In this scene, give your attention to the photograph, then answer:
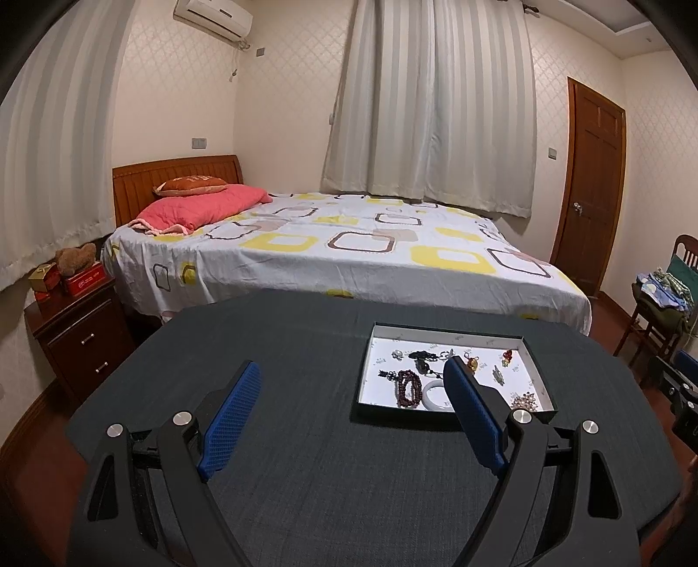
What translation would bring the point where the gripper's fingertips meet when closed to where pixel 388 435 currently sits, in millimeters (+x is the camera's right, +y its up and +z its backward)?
(51, -166, -203)

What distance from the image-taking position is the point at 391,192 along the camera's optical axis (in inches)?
75.48

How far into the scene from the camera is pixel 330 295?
0.753 m

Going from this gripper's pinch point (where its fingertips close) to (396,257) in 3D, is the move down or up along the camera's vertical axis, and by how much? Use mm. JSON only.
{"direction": "up", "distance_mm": 136}

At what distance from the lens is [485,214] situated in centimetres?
187.5

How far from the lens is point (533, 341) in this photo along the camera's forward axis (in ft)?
1.789

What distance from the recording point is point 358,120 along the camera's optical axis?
5.647ft

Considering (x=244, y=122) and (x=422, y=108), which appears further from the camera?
(x=244, y=122)

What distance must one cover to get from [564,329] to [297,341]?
731mm

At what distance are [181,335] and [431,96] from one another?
207.0 centimetres

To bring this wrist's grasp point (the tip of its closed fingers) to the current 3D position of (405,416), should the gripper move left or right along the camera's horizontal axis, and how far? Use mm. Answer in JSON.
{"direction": "right", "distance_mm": 74}

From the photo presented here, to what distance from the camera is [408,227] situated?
1.154m

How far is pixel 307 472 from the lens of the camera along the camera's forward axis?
0.276 m

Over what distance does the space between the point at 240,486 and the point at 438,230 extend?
3.793ft

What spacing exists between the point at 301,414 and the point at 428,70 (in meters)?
2.175

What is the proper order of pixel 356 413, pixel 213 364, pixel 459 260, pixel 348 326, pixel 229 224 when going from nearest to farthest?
1. pixel 356 413
2. pixel 213 364
3. pixel 348 326
4. pixel 459 260
5. pixel 229 224

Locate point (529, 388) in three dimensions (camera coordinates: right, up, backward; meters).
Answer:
(0.328, -0.179, -0.392)

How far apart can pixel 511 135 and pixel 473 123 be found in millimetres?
325

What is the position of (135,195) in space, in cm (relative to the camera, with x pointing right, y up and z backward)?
(-122.9, 54.9, -107.3)

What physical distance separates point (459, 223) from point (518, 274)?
771 millimetres

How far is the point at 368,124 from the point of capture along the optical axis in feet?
5.713

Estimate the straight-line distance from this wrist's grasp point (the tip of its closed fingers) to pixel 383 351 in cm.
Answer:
38.0

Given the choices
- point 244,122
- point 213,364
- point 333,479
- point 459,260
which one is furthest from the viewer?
point 244,122

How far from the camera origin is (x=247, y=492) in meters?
0.237

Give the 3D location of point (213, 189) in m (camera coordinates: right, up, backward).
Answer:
(-0.810, 0.595, -1.331)

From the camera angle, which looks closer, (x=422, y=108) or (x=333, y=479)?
(x=333, y=479)

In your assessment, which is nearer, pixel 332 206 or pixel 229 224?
pixel 229 224
